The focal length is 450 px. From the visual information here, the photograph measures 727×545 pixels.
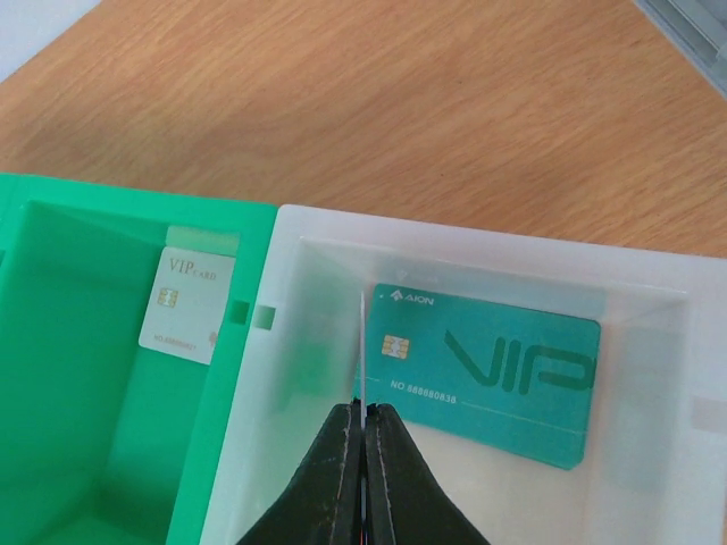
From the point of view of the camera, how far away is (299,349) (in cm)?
13.9

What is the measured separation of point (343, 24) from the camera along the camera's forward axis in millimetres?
240

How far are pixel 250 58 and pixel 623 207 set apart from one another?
209mm

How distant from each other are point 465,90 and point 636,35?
7.5 cm

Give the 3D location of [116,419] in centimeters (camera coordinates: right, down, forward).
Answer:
(-12.6, 7.8, 22.9)

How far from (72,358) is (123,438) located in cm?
5.4

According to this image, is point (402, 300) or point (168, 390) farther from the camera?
point (168, 390)

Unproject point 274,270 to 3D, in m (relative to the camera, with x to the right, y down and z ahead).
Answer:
(-0.025, 0.000, 0.133)

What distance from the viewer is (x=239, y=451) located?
125 millimetres

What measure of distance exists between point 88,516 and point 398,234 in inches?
8.64

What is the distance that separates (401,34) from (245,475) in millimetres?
213

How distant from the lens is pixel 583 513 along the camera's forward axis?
0.161 meters

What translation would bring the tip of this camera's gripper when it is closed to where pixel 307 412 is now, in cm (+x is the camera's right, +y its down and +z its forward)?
(-1.9, 1.6, 5.8)

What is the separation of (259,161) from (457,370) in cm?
14.8

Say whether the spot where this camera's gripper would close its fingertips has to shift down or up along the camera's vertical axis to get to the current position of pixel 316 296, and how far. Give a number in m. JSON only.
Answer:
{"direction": "up", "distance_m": 0.025}

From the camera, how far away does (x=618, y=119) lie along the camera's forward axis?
0.615ft

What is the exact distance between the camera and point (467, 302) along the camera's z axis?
0.181 meters

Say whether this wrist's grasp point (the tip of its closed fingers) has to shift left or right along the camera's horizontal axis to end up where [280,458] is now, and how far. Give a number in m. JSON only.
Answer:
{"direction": "left", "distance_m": 0.025}

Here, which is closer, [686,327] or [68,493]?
[686,327]

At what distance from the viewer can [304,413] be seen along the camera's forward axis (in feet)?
0.501

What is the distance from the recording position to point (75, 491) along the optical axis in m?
0.213

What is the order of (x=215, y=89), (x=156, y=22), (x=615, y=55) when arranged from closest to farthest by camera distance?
(x=615, y=55) < (x=215, y=89) < (x=156, y=22)

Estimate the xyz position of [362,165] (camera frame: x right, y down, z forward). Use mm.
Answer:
(1, -51, 220)

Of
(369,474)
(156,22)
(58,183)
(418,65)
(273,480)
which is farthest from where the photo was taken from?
(156,22)

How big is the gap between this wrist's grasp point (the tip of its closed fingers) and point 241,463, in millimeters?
49

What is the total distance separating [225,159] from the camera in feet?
0.810

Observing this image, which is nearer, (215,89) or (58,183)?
(58,183)
